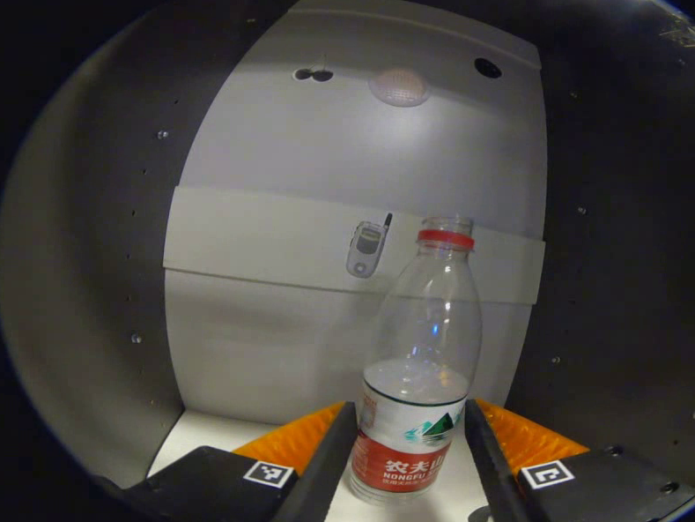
**Question:** How far does the camera sit from point (x=577, y=356) in cm? Leave out the unit.
**Answer:** 17.1

**Question:** From this vantage point, how far off is point (x=499, y=115) in cm? Leave out the unit.
**Answer:** 23.3

**Question:** depth of point (x=457, y=114)
Use cm. Leave out the unit.
**Answer:** 23.1

**Question:** distance point (x=209, y=115) and point (x=212, y=184)
Use cm. Leave out the unit.
**Answer:** 8.2

**Question:** Give an estimate of the distance between point (x=527, y=288) and point (x=306, y=175). Use cm. Leave out the unit.
**Answer:** 24.5

**Question:** For this image, determine the depth of point (x=212, y=184). Use cm. Leave out the unit.
**Answer:** 21.6

**Question:** How far does point (x=527, y=288) lie from the point of view of this shot in cm? Leave out the unit.
**Answer:** 24.2

**Question:** Please estimate how far point (x=577, y=356) lies from point (x=457, y=114). Use cm. Leave out the unit.
**Answer:** 28.8

